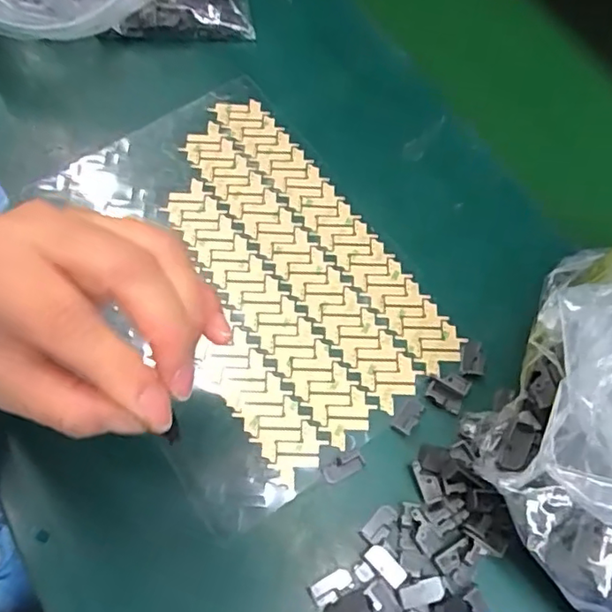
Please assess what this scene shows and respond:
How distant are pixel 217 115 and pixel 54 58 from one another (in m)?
0.125

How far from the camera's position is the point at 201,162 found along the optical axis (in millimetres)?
377

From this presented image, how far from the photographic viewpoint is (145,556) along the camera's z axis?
284 millimetres

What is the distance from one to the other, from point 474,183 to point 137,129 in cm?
22.6

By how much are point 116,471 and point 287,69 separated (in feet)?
0.964

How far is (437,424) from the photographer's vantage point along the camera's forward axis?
315 millimetres

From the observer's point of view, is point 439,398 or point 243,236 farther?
point 243,236

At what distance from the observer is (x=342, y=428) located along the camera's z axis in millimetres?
313

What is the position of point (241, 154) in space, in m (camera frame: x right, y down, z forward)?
(-0.043, -0.100, 0.381)

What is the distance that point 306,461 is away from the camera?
305 millimetres

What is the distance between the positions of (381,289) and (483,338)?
6.6 centimetres

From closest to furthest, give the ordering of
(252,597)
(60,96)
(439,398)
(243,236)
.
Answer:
1. (252,597)
2. (439,398)
3. (243,236)
4. (60,96)

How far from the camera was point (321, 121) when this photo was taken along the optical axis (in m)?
0.393

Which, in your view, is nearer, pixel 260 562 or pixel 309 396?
pixel 260 562

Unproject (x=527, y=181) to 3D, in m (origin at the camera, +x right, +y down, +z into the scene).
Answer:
(0.145, -0.082, 0.380)

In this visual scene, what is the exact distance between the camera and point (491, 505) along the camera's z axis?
0.960 ft

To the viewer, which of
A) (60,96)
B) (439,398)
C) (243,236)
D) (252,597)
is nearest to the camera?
(252,597)

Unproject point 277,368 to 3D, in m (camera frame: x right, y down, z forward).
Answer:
(-0.016, 0.035, 0.325)

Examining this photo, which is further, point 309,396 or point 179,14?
point 179,14

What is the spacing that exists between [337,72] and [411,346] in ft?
0.688

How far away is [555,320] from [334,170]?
19.2cm

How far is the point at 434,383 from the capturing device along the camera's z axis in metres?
0.317

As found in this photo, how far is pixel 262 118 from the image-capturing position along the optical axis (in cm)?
39.1
